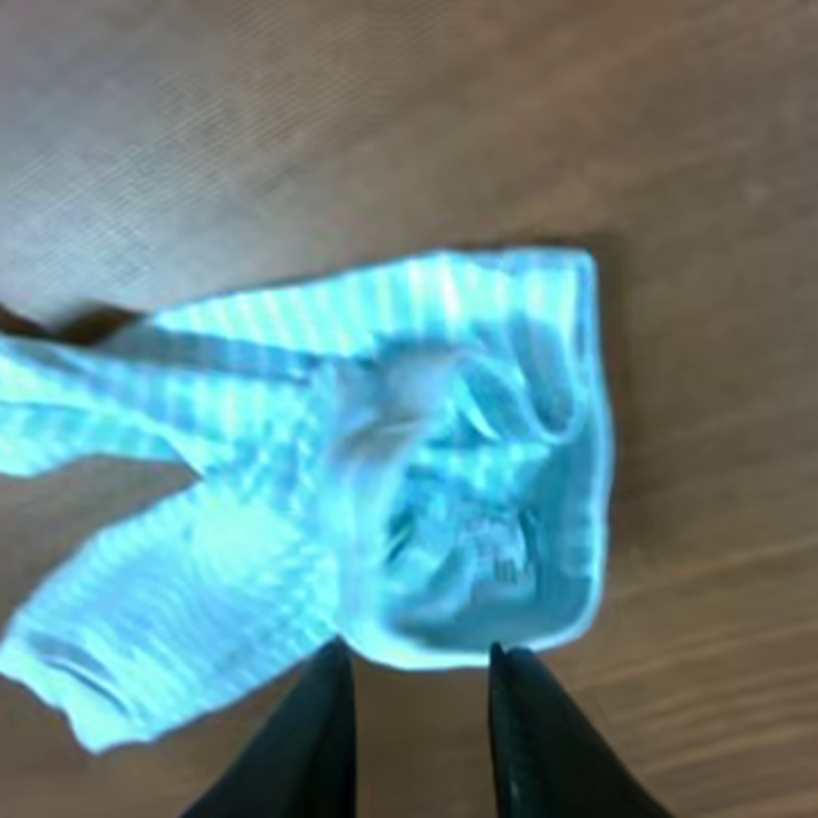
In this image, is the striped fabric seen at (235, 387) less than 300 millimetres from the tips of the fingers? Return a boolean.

True

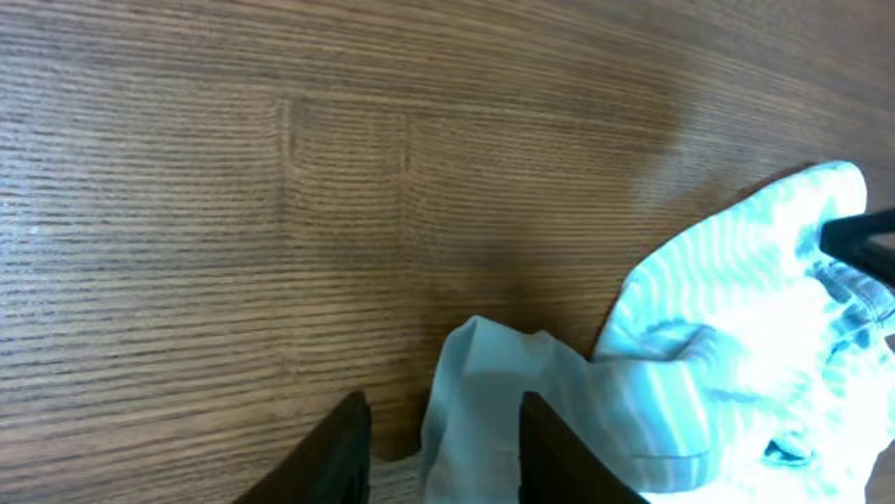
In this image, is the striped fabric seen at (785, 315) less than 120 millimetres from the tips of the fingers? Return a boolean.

False

